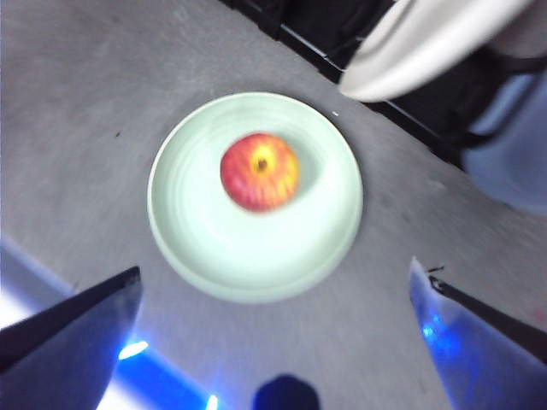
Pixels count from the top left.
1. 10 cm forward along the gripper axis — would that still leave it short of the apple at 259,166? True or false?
true
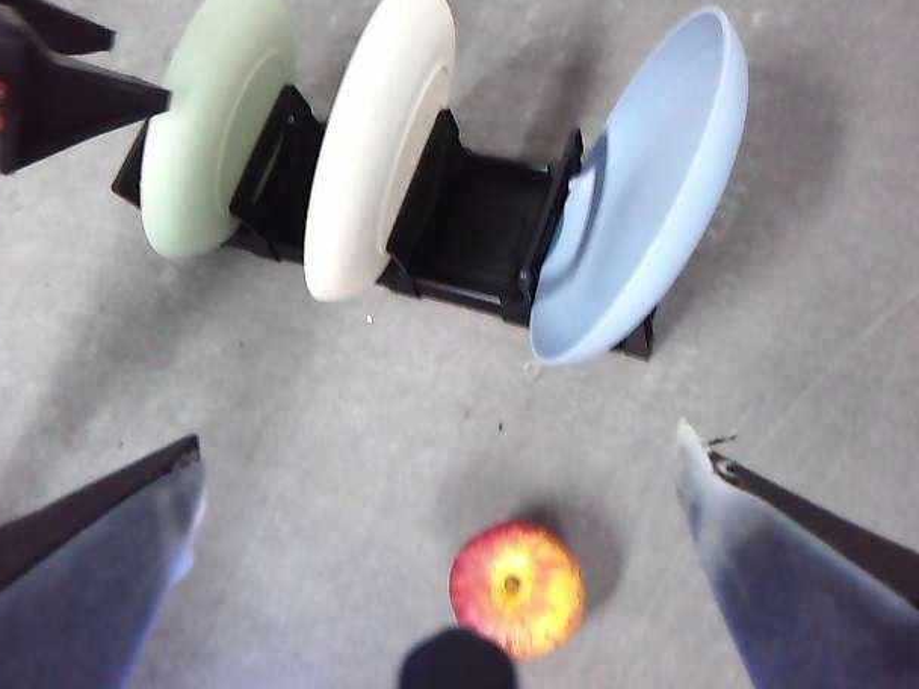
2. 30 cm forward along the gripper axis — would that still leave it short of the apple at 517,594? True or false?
false
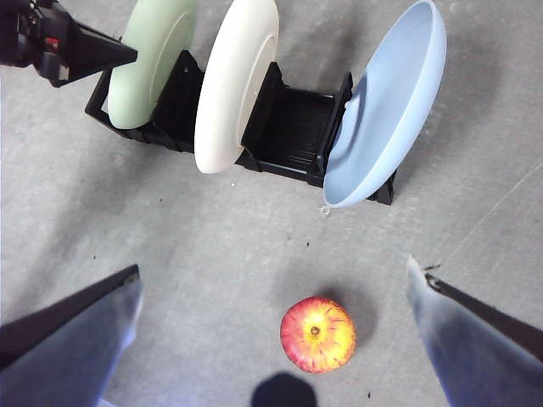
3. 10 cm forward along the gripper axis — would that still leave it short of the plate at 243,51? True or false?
true
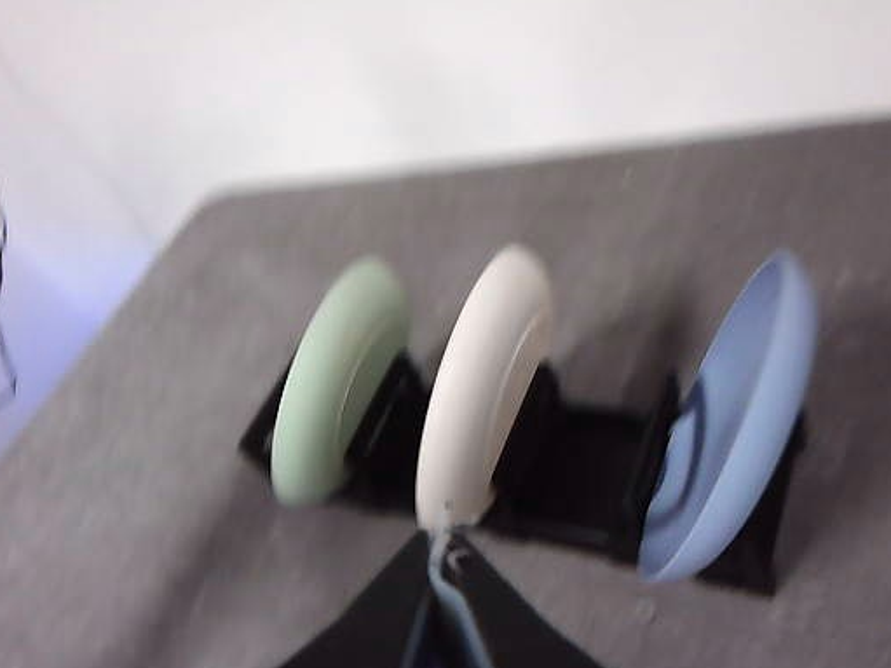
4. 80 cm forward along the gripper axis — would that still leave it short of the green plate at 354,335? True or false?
false
